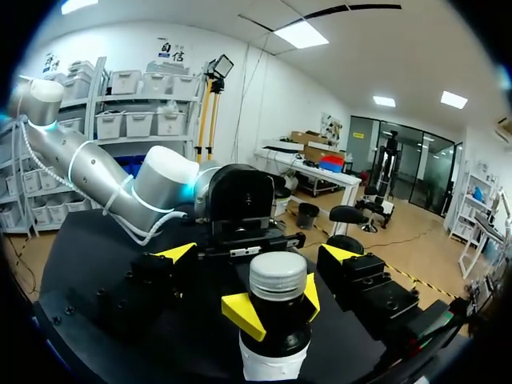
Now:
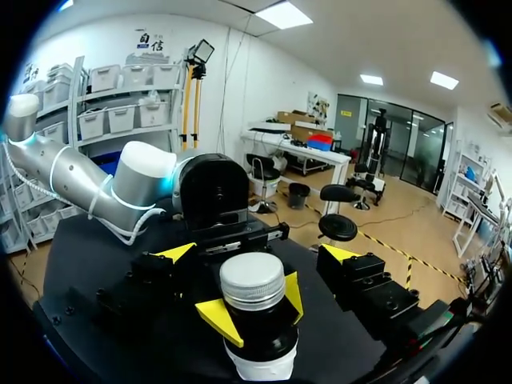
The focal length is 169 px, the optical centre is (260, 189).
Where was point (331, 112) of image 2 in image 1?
[344, 134]
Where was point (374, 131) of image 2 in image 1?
[385, 154]
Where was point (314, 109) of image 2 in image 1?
[327, 130]
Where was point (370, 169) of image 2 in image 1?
[379, 191]
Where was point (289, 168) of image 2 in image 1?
[299, 188]
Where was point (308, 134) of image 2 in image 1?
[320, 154]
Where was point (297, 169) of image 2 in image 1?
[307, 189]
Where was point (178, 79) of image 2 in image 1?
[197, 92]
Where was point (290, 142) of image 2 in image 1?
[302, 161]
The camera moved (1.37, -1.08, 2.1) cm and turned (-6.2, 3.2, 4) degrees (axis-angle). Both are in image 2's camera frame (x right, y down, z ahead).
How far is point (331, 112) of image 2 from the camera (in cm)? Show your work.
Same point in image 1: (344, 134)
Lens distortion: too large to triangulate
Depth by eye ≈ 468.5 cm
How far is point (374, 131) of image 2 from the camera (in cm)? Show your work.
Same point in image 1: (385, 154)
Lens distortion: too large to triangulate
Depth by eye ≈ 222.4 cm
